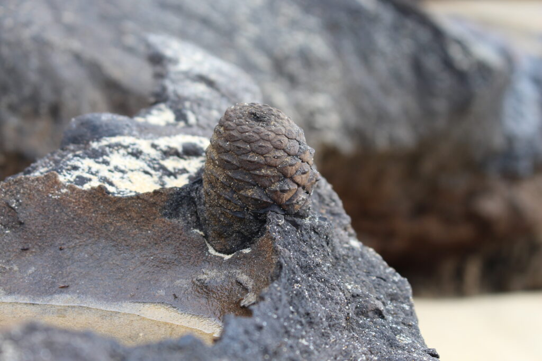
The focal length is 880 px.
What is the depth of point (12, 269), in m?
0.404
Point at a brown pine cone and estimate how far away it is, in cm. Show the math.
Position in the image: (254, 173)
Edge pixels: (225, 252), (278, 110)
Size in pixels = sqrt((278 - 225)**2 + (252 - 110)**2) = 152 px
Physical size ~ 7.0 cm
Distance = focal length * physical size / size in pixels = 880 * 7.0 / 152 = 40.5 cm
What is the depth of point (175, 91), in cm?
52.4
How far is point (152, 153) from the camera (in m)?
0.460
